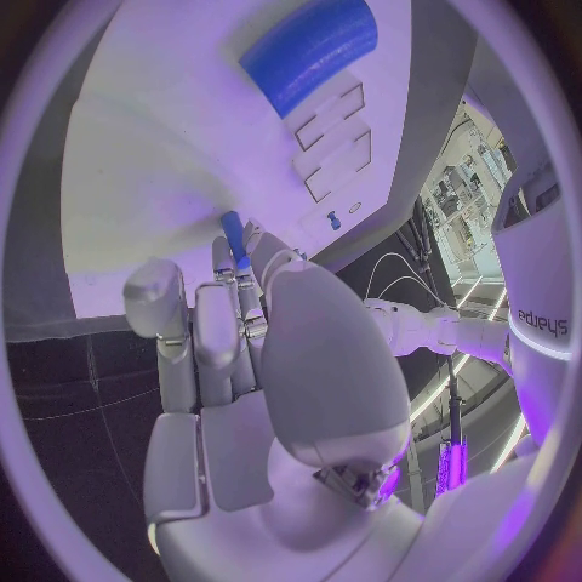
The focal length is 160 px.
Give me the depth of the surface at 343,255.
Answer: ~50.9 centimeters
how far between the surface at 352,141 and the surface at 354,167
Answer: ~2.6 centimeters
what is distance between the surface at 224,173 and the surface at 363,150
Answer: ~11.7 centimeters
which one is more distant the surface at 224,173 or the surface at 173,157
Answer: The surface at 224,173
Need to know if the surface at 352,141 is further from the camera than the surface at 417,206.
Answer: No
